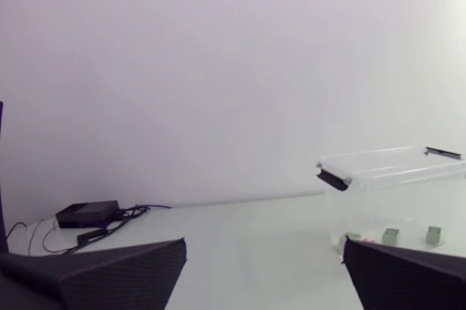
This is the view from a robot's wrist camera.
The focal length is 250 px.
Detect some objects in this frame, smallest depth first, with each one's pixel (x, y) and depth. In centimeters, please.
- small green cube: [390, 236], 40.2 cm
- small green cube: [433, 236], 41.3 cm
- black power adapter box: [87, 215], 66.9 cm
- black cable: [124, 216], 74.1 cm

